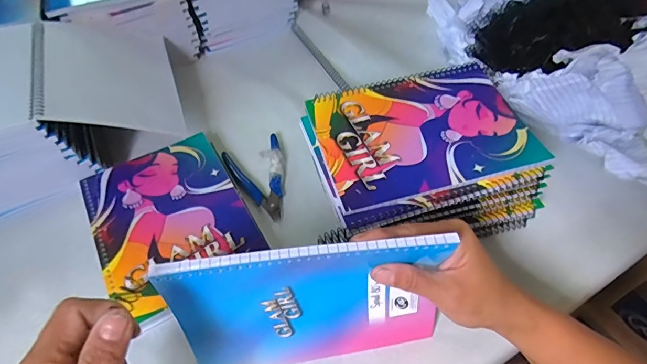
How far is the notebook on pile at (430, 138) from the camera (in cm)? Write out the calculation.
Edges: (329, 190), (536, 138)
Physical size across the line of sight: about 20.8 cm
Apparent size = sqrt((536 - 329)^2 + (190 - 138)^2) = 213 px
Focal length: about 420 px
Distance from the camera = focal length * physical size / apparent size = 420 * 20.8 / 213 = 41.0 cm
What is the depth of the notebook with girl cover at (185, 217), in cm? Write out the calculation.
Edges: (101, 271), (240, 194)
Physical size across the line of sight: about 16.9 cm
Apparent size = sqrt((240 - 101)^2 + (271 - 194)^2) = 159 px
Distance from the camera = focal length * physical size / apparent size = 420 * 16.9 / 159 = 44.6 cm
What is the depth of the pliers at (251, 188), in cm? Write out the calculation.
Edges: (223, 152), (278, 221)
Physical size across the line of sight: about 10.2 cm
Apparent size = sqrt((278 - 223)^2 + (221 - 152)^2) = 88 px
Distance from the camera = focal length * physical size / apparent size = 420 * 10.2 / 88 = 48.7 cm
